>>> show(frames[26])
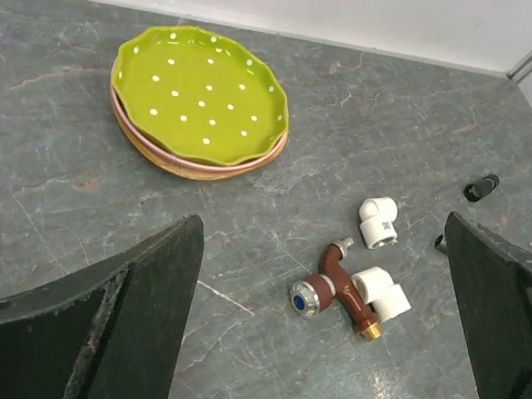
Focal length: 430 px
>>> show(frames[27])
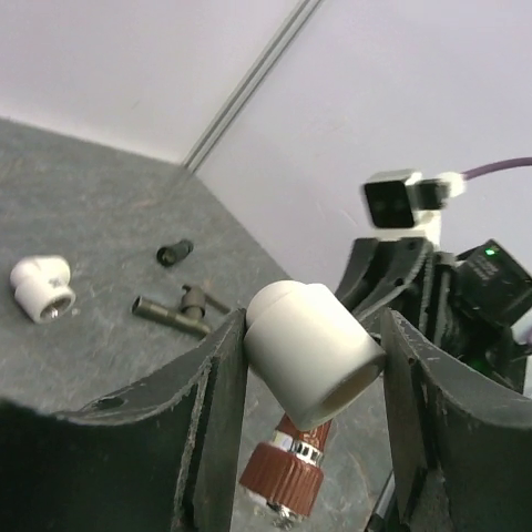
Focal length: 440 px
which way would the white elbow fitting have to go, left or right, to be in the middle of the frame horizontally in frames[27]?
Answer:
right
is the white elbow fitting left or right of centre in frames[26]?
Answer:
right
